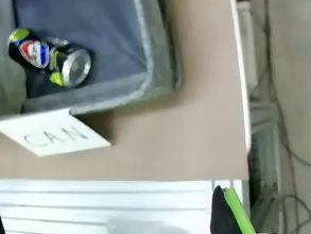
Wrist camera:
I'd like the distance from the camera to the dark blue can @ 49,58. I'd say 0.485m.
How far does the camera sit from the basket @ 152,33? 0.389m, roughly.
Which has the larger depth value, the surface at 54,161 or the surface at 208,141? Farther: the surface at 54,161
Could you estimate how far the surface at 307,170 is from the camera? Approximately 1.211m.
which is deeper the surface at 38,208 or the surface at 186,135 The surface at 38,208 sits farther back.
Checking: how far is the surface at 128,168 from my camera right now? Somewhere near 0.508m.
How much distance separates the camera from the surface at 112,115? 0.512m or so.
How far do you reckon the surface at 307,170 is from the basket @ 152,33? I get 1.000m.
